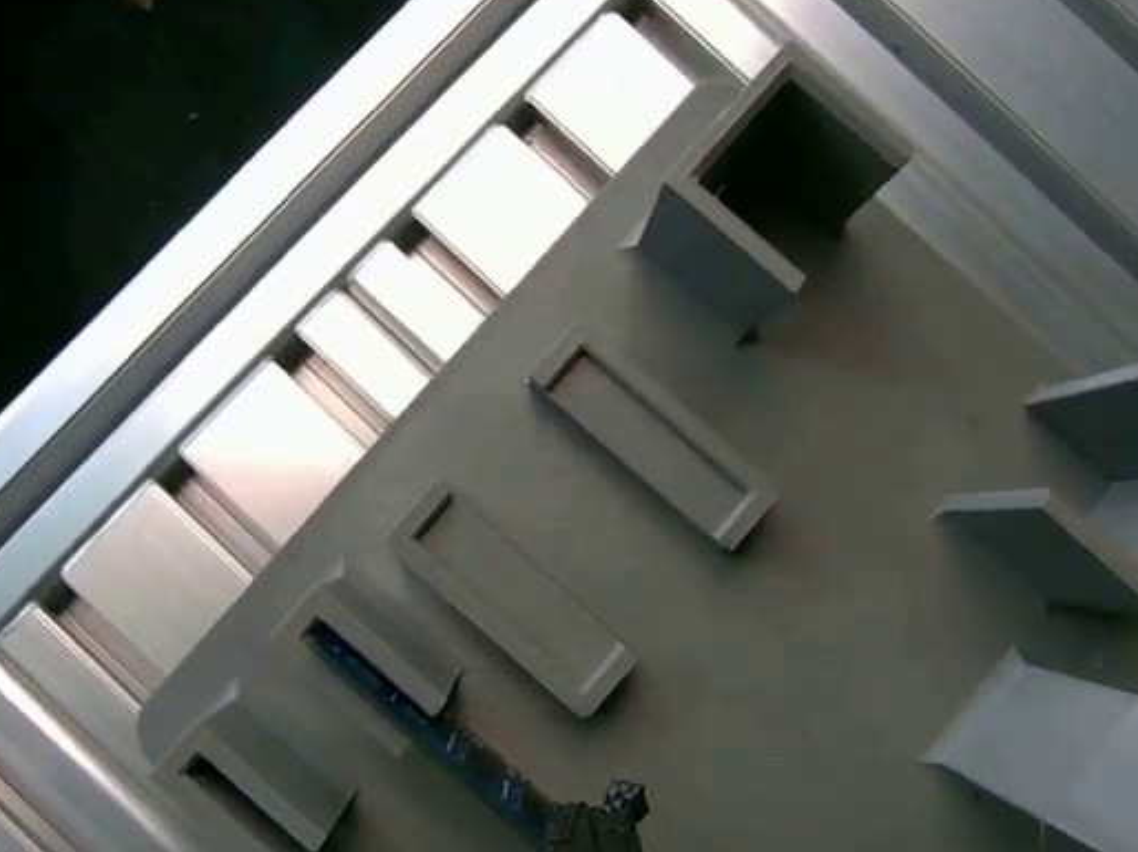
### What's the span of the grey block at <627, 410> along its longest direction? A rough figure will do.
Approximately 58 mm.

### Along the viewing direction, how far away is the grey block at <627, 410>? A rough figure will do.
Approximately 192 mm.

### I'm about to grab the grey block at <627, 410>. How wide is it? A rough figure will do.
Approximately 18 mm.

